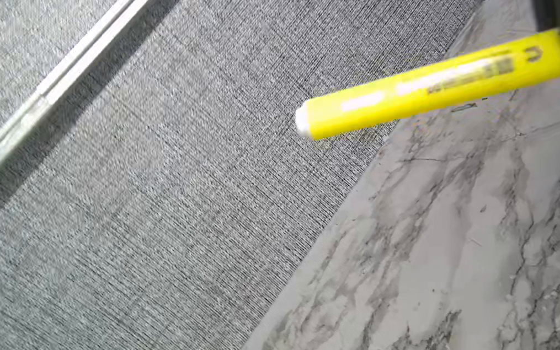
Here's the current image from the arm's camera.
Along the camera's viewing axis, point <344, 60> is 71.4 cm out.
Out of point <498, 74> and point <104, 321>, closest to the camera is point <498, 74>.
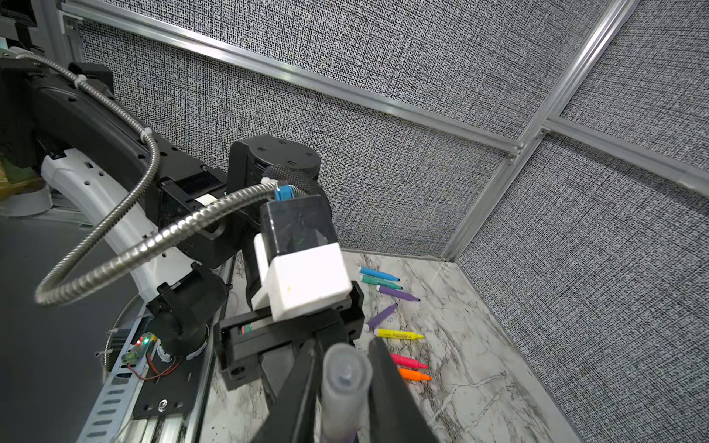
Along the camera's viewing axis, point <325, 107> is 58.0 cm out.
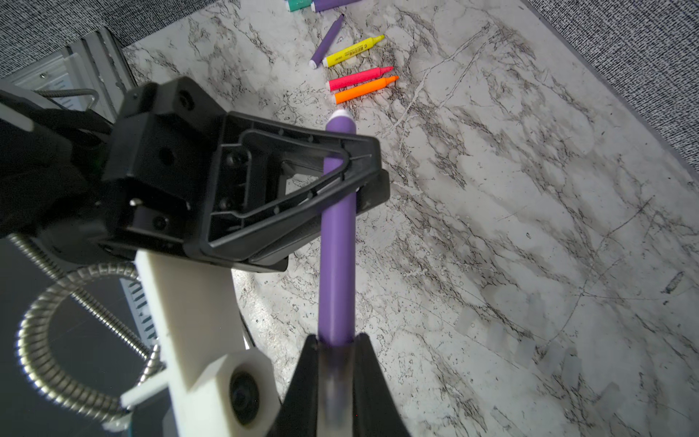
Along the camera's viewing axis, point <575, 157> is 39.9 cm out.
